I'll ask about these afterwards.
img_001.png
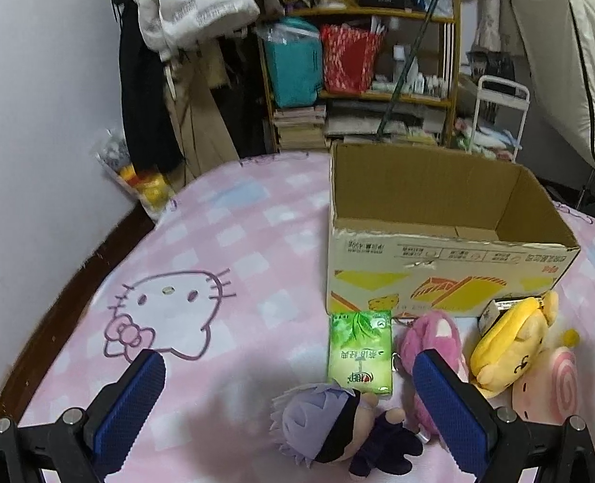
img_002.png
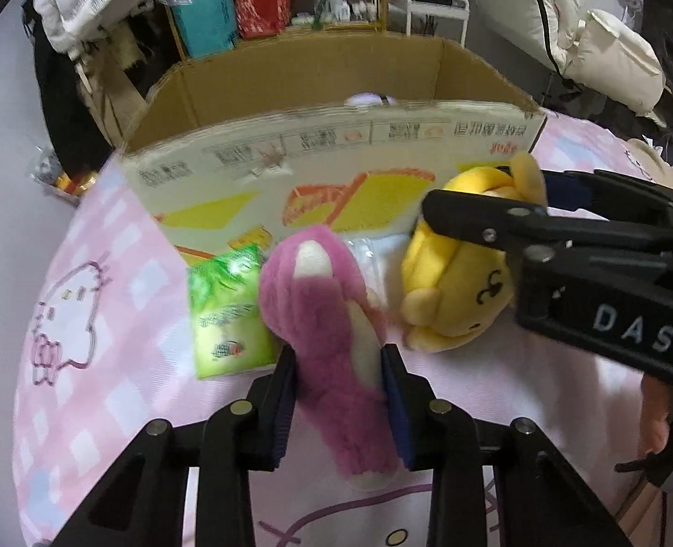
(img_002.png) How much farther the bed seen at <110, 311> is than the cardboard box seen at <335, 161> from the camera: 52 millimeters.
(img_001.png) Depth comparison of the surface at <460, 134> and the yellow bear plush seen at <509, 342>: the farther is the surface at <460, 134>.
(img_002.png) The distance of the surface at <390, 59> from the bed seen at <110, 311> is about 328 millimeters.
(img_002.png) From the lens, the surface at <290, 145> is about 119 millimeters away.
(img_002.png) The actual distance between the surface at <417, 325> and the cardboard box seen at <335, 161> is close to 90 millimeters.
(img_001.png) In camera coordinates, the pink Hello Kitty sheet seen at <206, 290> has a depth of 317 millimeters.
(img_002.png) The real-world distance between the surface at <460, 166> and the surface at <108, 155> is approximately 1087 millimeters.
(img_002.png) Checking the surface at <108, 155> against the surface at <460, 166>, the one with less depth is the surface at <460, 166>.
